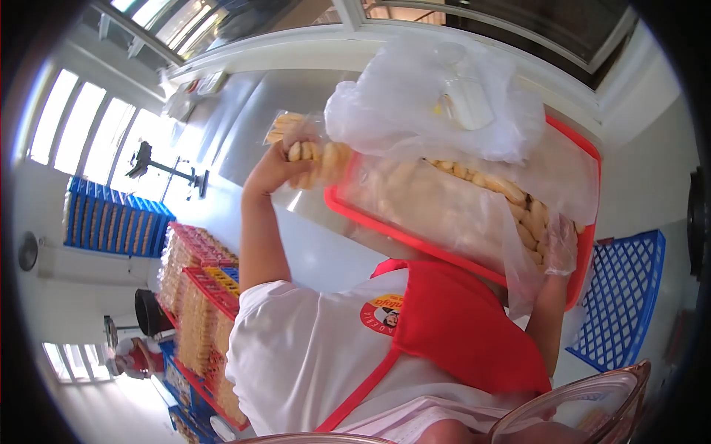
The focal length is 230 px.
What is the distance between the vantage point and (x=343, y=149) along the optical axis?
329 millimetres

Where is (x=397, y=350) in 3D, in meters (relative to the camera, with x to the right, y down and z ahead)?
(0.033, 0.113, 0.180)

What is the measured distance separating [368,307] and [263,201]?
0.743 feet

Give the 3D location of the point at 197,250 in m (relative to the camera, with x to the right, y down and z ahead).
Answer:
(-1.090, 0.176, 1.228)

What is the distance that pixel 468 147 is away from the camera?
0.421m

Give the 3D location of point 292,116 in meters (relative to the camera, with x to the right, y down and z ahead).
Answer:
(-0.182, -0.292, 0.546)

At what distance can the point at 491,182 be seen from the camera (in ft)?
1.343

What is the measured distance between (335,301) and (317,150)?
0.221 meters

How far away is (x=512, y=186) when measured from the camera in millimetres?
382

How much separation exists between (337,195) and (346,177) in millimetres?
44

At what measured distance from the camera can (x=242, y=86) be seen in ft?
3.909

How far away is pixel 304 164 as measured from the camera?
0.318 metres

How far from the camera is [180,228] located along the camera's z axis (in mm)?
1339

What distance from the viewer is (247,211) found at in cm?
32.4

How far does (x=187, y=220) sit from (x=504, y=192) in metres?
2.534

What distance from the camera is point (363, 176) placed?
1.526 feet
